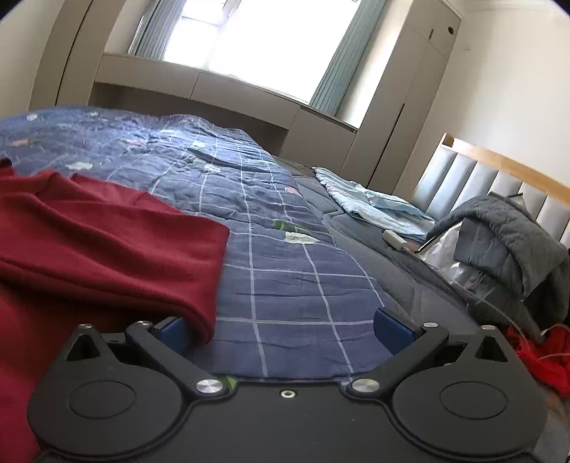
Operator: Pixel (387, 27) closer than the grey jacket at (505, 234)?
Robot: no
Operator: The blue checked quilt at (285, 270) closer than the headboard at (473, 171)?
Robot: yes
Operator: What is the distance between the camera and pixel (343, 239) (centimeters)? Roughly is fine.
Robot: 54 centimeters
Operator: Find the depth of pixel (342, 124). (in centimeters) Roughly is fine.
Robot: 173 centimeters
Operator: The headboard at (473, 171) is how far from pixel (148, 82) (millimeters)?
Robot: 1964 millimeters
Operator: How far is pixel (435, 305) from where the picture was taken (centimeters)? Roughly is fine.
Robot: 42 centimeters
